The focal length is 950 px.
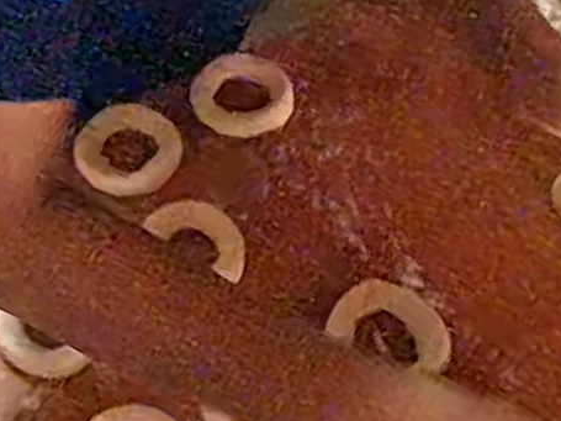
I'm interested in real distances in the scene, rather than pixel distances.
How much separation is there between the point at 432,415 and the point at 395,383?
0.030 meters

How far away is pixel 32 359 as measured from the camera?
609 millimetres

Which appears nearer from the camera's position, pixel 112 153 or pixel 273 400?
pixel 273 400

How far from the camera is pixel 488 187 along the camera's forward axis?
733mm

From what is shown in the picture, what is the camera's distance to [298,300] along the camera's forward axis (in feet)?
2.146

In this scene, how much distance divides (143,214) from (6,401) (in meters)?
0.161

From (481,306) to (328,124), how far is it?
180mm

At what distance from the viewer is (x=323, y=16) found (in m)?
0.754

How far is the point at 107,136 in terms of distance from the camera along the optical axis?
69.1 cm

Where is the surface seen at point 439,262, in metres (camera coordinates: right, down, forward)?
(0.114, 0.037, 0.703)

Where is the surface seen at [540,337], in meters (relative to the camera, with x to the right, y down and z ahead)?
(0.175, 0.086, 0.666)

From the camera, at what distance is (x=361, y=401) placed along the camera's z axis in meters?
0.615

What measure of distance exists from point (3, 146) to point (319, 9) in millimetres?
272

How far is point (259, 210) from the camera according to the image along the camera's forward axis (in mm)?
694

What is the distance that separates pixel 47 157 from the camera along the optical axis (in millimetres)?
657

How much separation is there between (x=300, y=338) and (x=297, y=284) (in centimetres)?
4.2

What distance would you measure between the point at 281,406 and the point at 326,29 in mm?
306

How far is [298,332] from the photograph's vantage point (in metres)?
0.640

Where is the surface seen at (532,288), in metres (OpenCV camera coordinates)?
(0.177, 0.055, 0.696)
